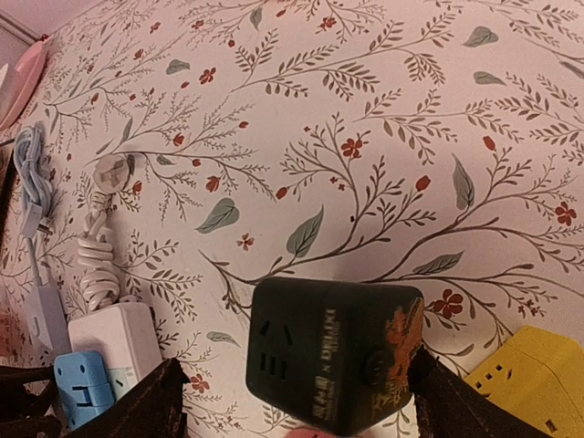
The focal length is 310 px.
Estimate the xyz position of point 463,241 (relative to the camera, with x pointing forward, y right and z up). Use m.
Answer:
(0.151, 0.092, -0.013)

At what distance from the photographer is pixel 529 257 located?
0.136 m

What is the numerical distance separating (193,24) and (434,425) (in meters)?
0.352

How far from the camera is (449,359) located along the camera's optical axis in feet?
0.460

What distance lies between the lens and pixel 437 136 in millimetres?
167

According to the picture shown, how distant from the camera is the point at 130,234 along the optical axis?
0.226 m

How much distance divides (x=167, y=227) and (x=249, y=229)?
0.068 m

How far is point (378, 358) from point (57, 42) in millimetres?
695

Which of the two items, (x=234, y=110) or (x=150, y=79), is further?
(x=150, y=79)

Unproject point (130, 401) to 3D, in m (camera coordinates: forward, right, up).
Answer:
(0.064, -0.042, -0.048)

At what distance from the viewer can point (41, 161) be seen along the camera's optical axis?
1.034 feet

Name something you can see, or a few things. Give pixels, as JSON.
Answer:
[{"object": "black cube adapter", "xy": [337, 357]}]

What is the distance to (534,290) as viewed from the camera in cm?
13.2

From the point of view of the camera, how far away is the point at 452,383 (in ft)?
0.223

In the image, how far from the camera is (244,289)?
7.31 inches

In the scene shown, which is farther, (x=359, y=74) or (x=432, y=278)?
(x=359, y=74)

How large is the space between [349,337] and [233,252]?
0.123 m

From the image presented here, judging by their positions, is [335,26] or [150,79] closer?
[335,26]
